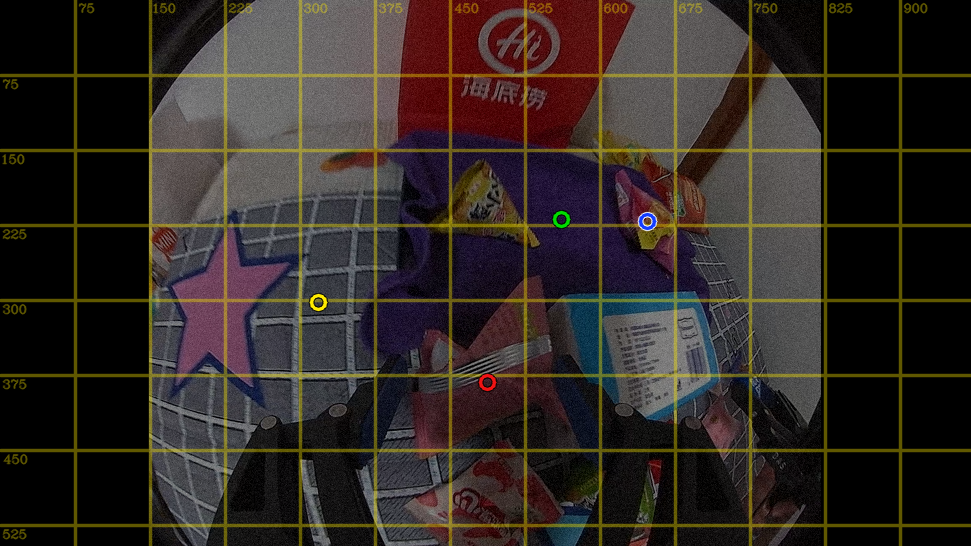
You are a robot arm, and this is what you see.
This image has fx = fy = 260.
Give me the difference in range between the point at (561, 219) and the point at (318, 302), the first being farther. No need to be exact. Around 9 centimeters
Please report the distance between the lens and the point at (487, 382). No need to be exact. Around 11 centimeters
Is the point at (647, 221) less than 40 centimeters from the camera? Yes
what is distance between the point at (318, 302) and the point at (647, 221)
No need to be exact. Around 31 centimeters
